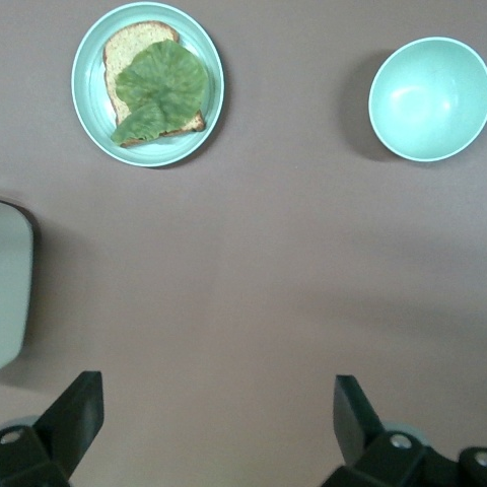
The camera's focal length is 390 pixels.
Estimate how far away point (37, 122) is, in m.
0.544
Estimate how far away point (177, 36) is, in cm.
49.1
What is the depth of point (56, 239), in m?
0.574
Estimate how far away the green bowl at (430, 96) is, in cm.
44.6
